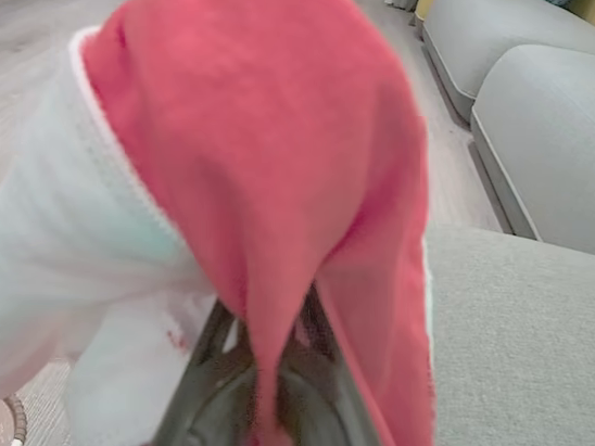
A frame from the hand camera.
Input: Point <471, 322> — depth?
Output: Point <471, 322> has a depth from the camera of 0.43 m.
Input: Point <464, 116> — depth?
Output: Point <464, 116> has a depth from the camera of 1.90 m.
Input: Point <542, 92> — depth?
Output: Point <542, 92> has a depth from the camera of 1.29 m.
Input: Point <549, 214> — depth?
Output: Point <549, 214> has a depth from the camera of 1.07 m.
